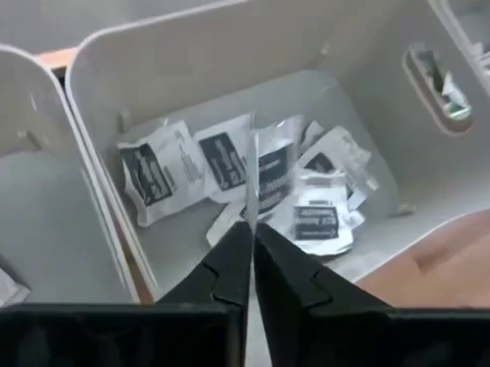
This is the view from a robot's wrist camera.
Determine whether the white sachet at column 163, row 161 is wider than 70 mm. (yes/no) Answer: No.
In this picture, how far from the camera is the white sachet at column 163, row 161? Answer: 7.7 in.
